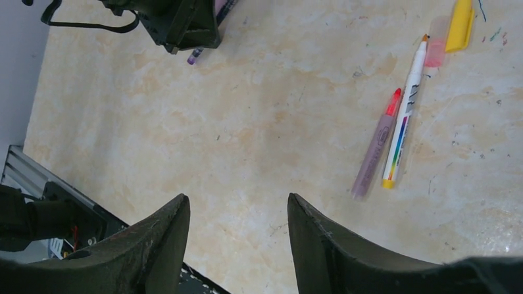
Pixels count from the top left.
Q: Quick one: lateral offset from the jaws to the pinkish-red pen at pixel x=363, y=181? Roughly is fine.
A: 4in right
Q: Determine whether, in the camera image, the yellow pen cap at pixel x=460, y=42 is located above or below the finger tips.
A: above
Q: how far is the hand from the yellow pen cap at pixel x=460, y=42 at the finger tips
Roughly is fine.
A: ~9in
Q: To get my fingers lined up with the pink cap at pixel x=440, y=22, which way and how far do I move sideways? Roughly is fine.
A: 7in right
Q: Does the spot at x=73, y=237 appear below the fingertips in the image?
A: yes
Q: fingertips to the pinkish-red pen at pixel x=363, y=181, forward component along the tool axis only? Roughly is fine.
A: ~3in
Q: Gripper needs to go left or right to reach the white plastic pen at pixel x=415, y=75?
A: right
